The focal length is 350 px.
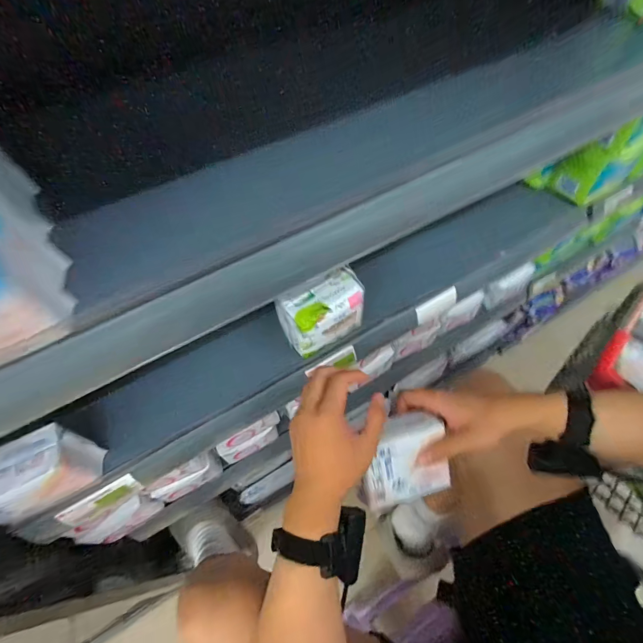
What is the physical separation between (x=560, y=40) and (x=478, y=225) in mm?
294

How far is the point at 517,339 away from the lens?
1055 mm

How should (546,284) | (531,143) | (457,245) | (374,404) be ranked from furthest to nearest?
(546,284) > (457,245) > (531,143) > (374,404)

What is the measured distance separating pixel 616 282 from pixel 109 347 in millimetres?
1434

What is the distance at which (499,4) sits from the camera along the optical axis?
54.5 cm

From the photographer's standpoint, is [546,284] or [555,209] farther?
[546,284]

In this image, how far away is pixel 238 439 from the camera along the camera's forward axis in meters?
0.574

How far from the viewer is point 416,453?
41.0cm

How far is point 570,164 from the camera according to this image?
1.942 ft

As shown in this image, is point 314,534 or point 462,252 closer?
point 314,534

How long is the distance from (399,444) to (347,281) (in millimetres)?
213

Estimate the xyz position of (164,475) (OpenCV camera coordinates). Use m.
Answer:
(-0.229, 0.224, 0.511)

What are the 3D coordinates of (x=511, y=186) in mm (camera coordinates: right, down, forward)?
(359, -255, 664)

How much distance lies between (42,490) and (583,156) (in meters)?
0.866

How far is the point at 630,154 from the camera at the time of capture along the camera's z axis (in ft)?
1.880

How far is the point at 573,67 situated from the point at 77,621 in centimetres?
154.9

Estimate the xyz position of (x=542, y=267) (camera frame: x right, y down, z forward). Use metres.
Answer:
(0.510, -0.124, 0.811)

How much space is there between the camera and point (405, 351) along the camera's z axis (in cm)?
71.4

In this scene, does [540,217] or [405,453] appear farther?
[540,217]

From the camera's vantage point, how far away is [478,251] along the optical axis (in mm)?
712

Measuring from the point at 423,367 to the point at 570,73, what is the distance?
0.610m

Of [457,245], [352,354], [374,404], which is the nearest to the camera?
[374,404]

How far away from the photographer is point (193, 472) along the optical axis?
0.557 metres
